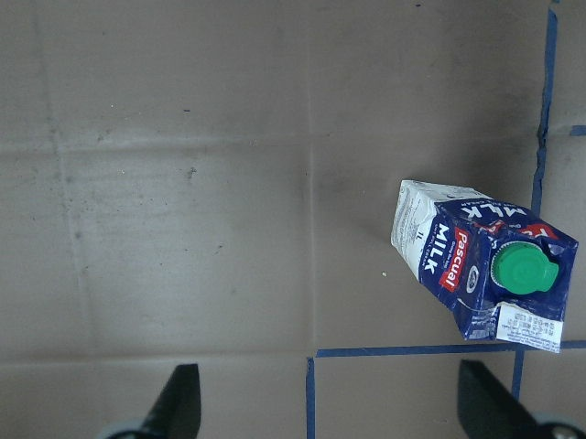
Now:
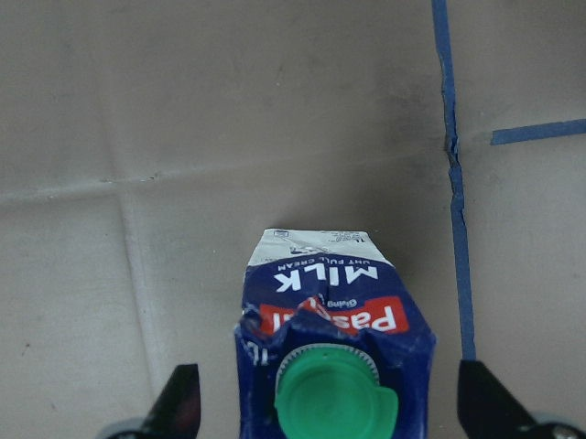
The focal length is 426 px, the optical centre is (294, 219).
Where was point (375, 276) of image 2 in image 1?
[524, 213]
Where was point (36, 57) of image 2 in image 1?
[256, 36]
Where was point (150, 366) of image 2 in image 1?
[307, 268]
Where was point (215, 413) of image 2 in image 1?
[347, 305]
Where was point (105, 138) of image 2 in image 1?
[299, 102]
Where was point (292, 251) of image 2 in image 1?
[446, 195]
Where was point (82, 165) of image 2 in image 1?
[279, 121]
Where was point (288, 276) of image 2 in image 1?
[471, 209]
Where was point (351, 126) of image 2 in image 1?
[475, 112]
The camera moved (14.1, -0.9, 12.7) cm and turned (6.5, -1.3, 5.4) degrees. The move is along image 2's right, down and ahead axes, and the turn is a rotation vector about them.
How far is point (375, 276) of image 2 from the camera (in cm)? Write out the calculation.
Match in image 1: (524, 213)
Lens distortion: small
Without the rotation = (524, 213) rotated by (-6.5, 1.3, -5.4) degrees = (538, 239)
Disparity in x = 538 - 375 = 163 px
Pixels from centre = 538 - 294 = 244 px
Depth = (focal length * move right - pixels from centre * move ahead) / disparity = (426 * 14.1 - 244 * 12.7) / 163 = (6006.6 - 3098.8) / 163 = 2907.8 / 163 = 17.8 cm
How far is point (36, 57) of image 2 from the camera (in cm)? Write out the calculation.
Match in image 1: (256, 36)
Lens distortion: small
Without the rotation = (256, 36) rotated by (-6.5, 1.3, -5.4) degrees = (253, 95)
Disparity in x = 253 - 36 = 217 px
Pixels from centre = 253 - 294 = -41 px
Depth = (focal length * move right - pixels from centre * move ahead) / disparity = (426 * 14.1 - (-41) * 12.7) / 217 = (6006.6 - (-520.7)) / 217 = 6527.3 / 217 = 30.1 cm
